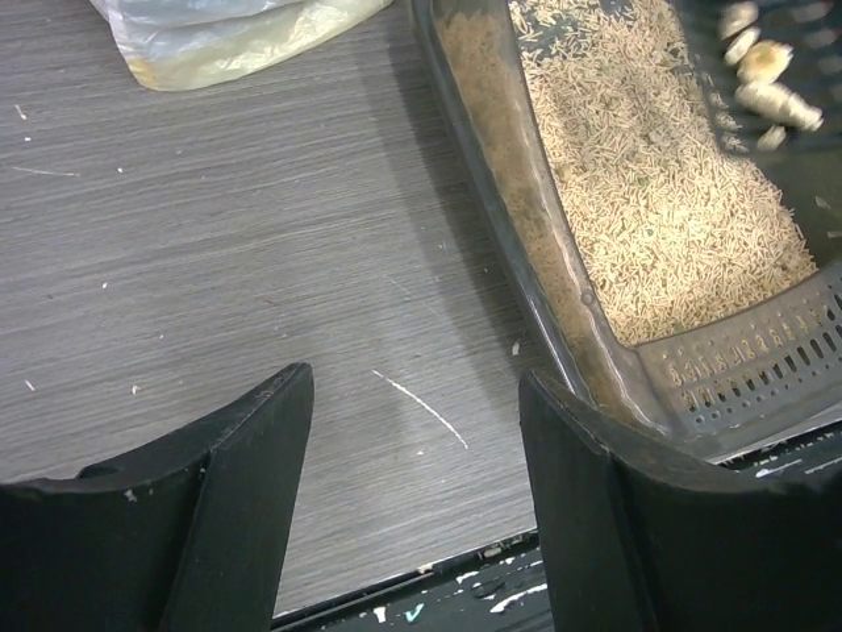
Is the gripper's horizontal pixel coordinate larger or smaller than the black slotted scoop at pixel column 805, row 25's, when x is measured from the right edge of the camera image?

larger

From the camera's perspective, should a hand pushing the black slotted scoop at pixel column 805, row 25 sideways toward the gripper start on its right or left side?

right

